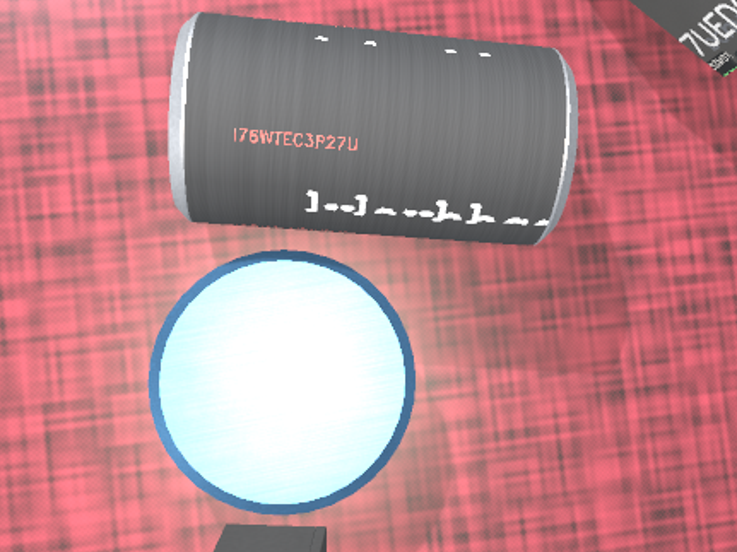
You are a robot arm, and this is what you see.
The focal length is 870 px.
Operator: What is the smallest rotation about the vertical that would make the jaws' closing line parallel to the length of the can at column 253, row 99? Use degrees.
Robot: 1 degree
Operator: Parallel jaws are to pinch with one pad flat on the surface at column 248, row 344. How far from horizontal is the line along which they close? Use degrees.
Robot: 90 degrees
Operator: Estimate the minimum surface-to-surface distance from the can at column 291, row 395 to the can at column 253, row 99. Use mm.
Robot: 7 mm
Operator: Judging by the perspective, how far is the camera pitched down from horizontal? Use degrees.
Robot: 82 degrees
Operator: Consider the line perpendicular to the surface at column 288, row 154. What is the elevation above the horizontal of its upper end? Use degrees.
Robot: 61 degrees
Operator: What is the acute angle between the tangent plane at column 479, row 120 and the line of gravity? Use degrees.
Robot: 86 degrees
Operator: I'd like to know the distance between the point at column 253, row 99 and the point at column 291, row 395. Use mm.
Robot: 92 mm
